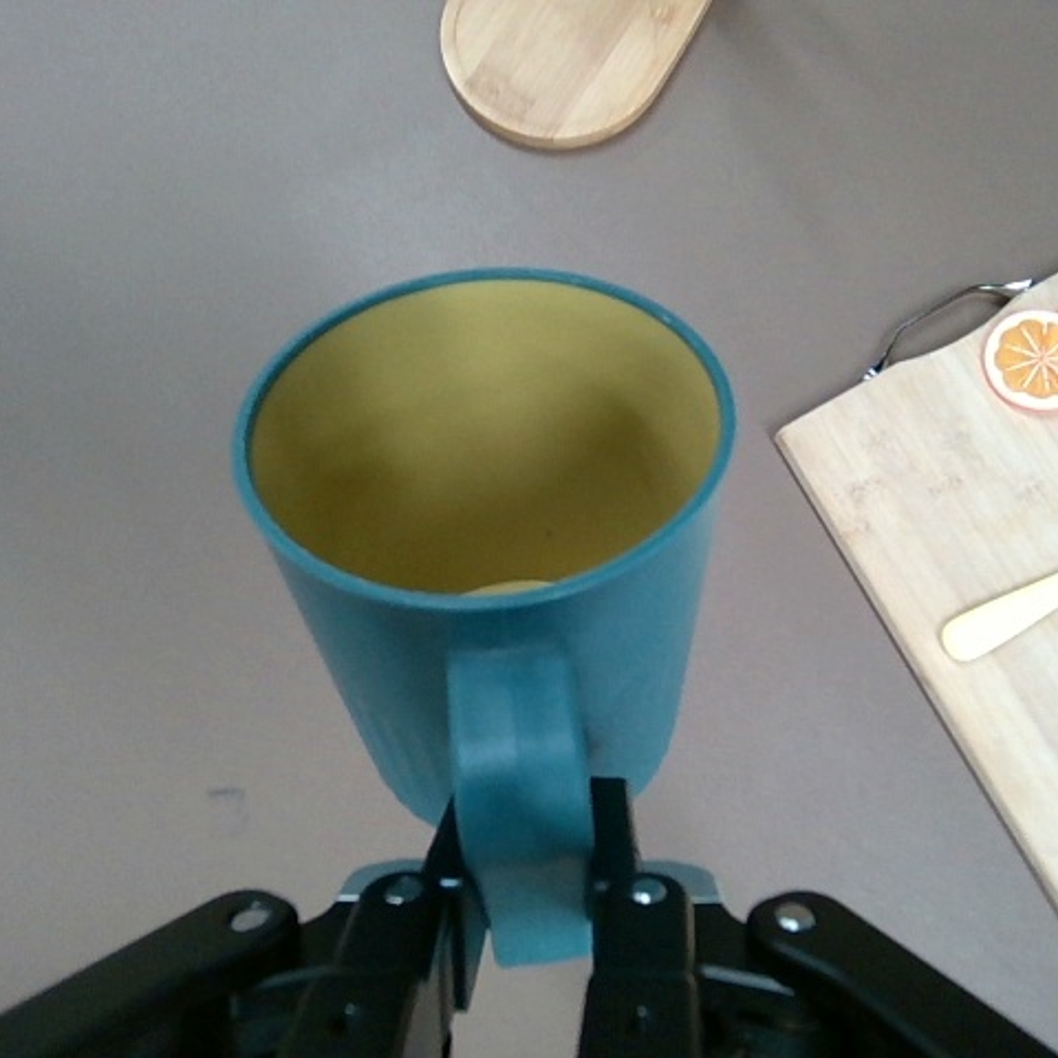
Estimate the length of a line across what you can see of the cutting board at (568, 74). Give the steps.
Physical size ≈ 12.8 cm
Edge pixels: (450, 74), (668, 74)
Size in pixels = 668 − 450 = 218 px
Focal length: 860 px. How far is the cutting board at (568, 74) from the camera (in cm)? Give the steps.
Depth = focal length × physical size / size in pixels = 860 × 12.8 / 218 = 50.5 cm
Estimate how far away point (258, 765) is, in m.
0.452
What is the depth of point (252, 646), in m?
0.461
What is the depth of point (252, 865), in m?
0.445
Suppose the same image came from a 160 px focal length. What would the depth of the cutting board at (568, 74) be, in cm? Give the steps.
Depth = focal length × physical size / size in pixels = 160 × 12.8 / 218 = 9.4 cm
